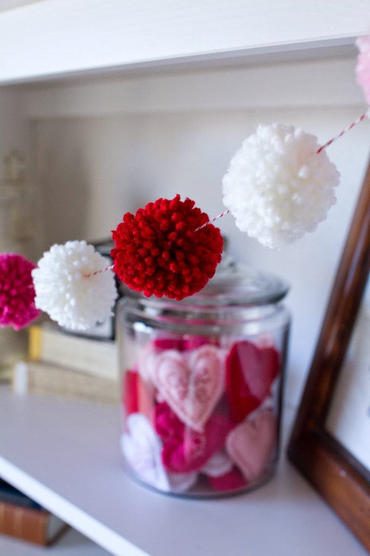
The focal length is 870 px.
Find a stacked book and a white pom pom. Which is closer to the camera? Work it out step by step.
Stacked book: pixel (68, 366), depth: about 94.9 cm
White pom pom: pixel (279, 184), depth: about 49.8 cm
Depths: 49.8 < 94.9
Answer: white pom pom
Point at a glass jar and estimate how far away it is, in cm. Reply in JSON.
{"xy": [204, 384], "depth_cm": 71.7}
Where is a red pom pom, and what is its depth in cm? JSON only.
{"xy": [167, 248], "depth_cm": 51.9}
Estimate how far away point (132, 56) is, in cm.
61.5
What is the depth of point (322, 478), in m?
0.731
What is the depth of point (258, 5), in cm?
55.2
